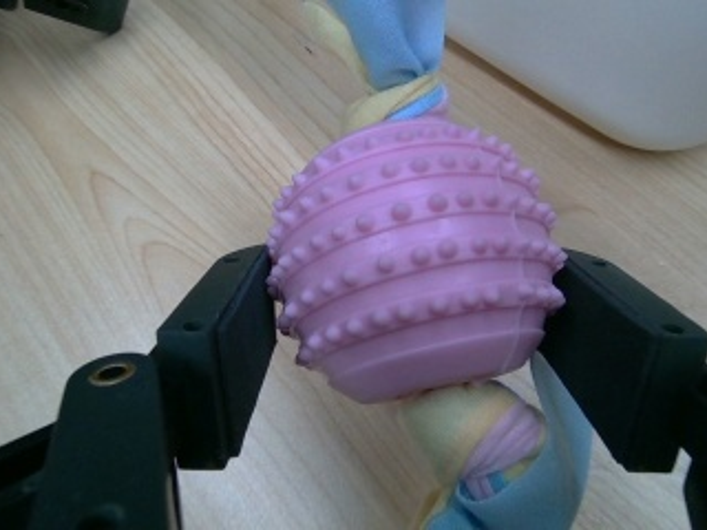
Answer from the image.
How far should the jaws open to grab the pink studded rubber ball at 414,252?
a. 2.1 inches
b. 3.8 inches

a

